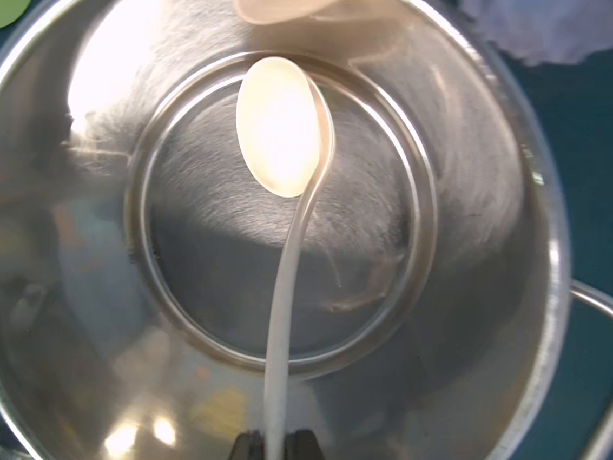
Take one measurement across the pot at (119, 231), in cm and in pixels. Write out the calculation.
Real span ~ 26.1 cm
Edges: (19, 439), (531, 110)
Apparent span = sqrt((531 - 19)**2 + (439 - 110)**2) = 609 px
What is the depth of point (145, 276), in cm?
32.4
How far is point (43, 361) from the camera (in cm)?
21.0
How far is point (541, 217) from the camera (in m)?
0.136
